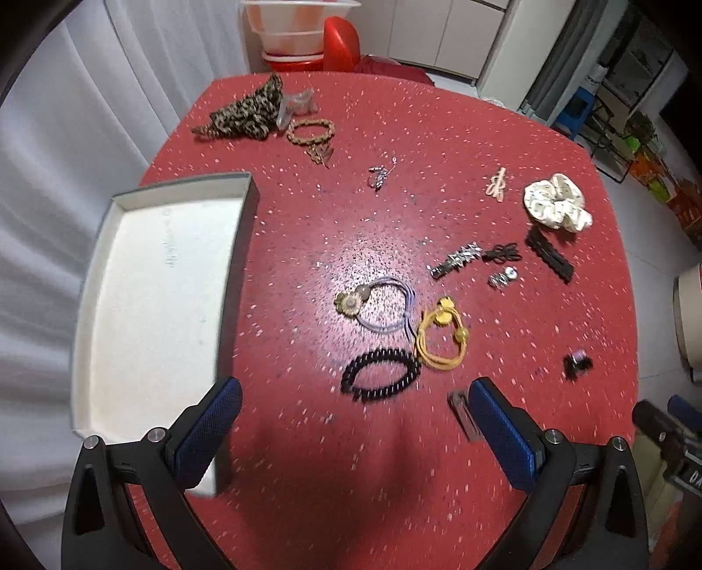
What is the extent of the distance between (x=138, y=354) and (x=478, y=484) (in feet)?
1.136

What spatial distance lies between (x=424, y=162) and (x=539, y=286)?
189 mm

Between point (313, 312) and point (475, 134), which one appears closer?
point (313, 312)

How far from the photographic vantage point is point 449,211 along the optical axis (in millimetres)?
259

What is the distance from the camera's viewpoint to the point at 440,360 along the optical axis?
21.3 cm

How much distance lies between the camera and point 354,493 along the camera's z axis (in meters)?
0.185

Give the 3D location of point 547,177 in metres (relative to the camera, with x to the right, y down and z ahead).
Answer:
(0.283, -0.176, 0.292)

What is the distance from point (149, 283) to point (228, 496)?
0.220 metres

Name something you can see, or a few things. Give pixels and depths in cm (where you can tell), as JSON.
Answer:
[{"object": "leopard-print fabric band", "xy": [246, 114]}, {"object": "black bow pin", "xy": [503, 253], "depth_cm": 24.6}, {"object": "white box", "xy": [244, 245], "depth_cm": 22.8}, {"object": "red speckled tabletop", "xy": [306, 482], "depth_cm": 18.6}, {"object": "pale pink bobby-pin clip", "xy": [496, 184], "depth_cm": 27.2}, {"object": "silver rhinestone barrette", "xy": [456, 259], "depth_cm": 23.6}]

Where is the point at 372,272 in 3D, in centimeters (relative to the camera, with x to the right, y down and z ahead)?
(1.6, -2.3, 23.7)

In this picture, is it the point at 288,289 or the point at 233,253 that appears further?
the point at 288,289

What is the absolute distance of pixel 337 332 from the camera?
0.221 meters

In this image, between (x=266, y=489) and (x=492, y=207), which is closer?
(x=266, y=489)

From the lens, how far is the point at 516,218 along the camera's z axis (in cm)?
26.4

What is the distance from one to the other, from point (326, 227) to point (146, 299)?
198 millimetres

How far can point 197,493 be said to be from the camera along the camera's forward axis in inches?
6.77

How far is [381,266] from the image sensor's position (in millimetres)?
239

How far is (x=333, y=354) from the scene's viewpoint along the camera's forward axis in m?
0.216
